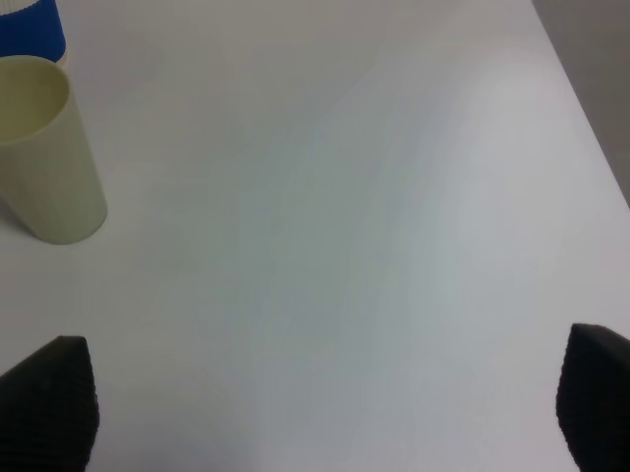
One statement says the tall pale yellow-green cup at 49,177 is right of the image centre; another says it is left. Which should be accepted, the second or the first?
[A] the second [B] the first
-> A
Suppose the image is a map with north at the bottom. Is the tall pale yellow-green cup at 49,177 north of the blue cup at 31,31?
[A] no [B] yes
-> B
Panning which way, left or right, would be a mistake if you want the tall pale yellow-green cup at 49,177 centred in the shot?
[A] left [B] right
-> B
